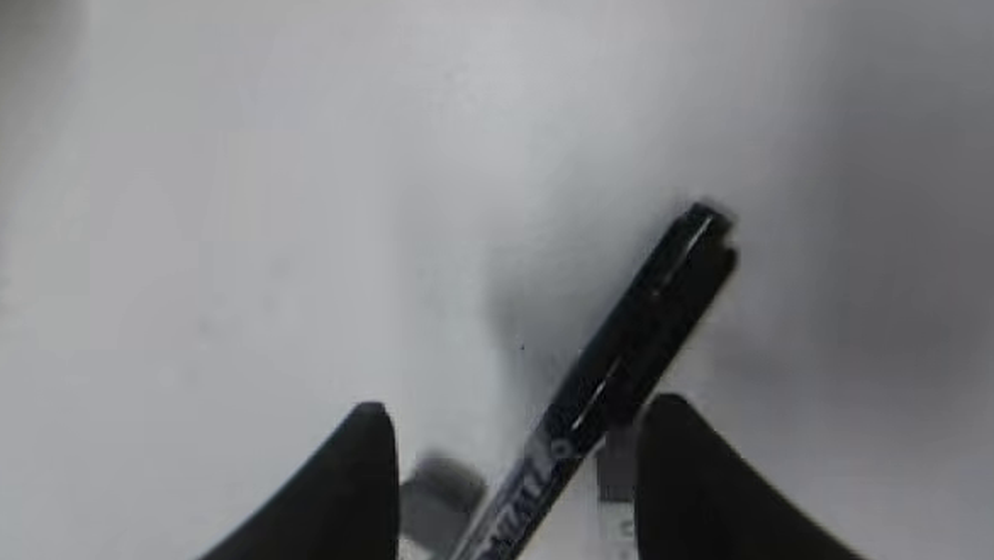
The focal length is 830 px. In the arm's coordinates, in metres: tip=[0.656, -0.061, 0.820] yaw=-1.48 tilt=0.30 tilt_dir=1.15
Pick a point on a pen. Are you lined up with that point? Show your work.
Pen: pixel (625, 364)
Going straight down, the gripper lands at: (566, 375)
Error right in the picture ≈ 0.010 m
Error up in the picture ≈ 0.003 m
Picture right, in the arm's axes = (cos(yaw), sin(yaw)) = (cos(-1.48), sin(-1.48)) = (0.091, -0.996)
Picture up, in the arm's axes = (-sin(yaw), cos(yaw)) = (0.996, 0.091)
Move = error right * picture right + error up * picture up = 0.010 * (0.091, -0.996) + 0.003 * (0.996, 0.091) = (0.004, -0.010) m
Goal = tip + move = (0.656, -0.061) + (0.004, -0.010) = (0.660, -0.071) m
Distance to move = sqrt(0.004^2 + (-0.010)^2) = 0.011 m
Lined up (within 0.02 m)? 0.011 < 0.02, so yes
